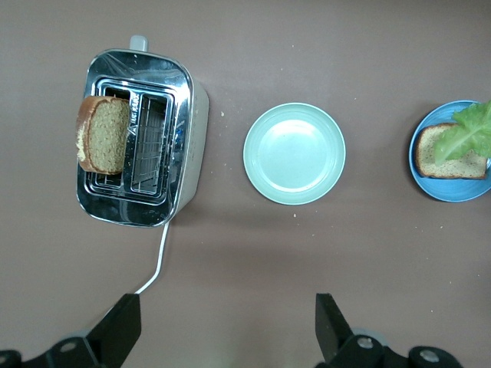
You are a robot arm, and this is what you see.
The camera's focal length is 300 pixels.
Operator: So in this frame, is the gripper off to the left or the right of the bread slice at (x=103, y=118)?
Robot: right
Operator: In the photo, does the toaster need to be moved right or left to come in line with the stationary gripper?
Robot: right
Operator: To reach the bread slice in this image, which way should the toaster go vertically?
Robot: up
